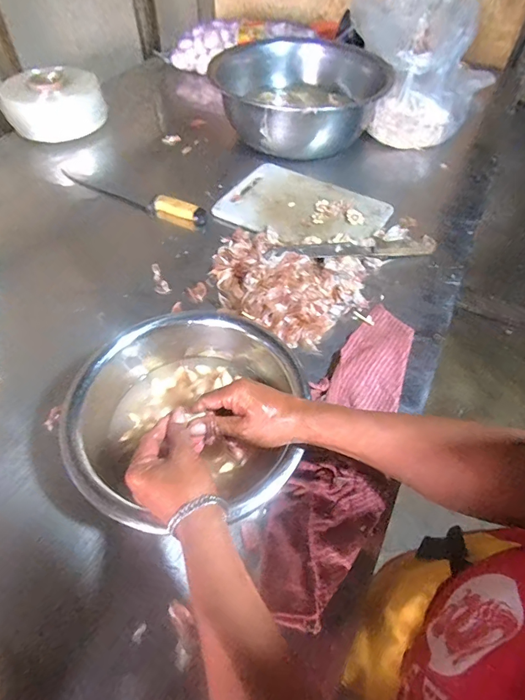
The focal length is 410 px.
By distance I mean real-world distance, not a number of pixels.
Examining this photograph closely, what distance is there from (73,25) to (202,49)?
0.39 meters

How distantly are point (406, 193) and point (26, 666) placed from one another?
109.7 cm

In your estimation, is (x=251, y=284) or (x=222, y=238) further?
(x=222, y=238)

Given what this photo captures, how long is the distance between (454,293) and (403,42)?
2.241ft

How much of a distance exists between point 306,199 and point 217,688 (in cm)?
84.7

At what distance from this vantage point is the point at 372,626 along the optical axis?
46.4 centimetres

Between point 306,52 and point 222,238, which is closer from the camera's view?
point 222,238

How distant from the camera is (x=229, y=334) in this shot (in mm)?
580

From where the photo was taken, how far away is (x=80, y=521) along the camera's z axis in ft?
1.65

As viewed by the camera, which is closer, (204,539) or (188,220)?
(204,539)

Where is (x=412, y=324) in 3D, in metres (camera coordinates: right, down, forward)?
(0.261, -0.044, 0.707)

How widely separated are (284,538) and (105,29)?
62.41 inches

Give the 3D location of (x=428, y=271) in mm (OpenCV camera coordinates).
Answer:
(325, -155, 795)

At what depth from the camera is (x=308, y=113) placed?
86.7cm

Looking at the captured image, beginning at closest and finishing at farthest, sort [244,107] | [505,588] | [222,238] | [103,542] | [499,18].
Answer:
[505,588] < [103,542] < [222,238] < [244,107] < [499,18]

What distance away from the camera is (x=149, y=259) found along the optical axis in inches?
31.47

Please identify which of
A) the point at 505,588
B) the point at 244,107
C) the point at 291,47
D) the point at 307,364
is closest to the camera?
the point at 505,588

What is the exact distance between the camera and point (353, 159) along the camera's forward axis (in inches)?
39.93

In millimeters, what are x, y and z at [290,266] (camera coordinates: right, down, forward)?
(51, -149, 724)

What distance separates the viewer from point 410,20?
1.03 m

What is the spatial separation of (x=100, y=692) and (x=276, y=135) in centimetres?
100.4

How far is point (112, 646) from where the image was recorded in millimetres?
425

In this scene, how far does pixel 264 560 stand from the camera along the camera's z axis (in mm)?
479
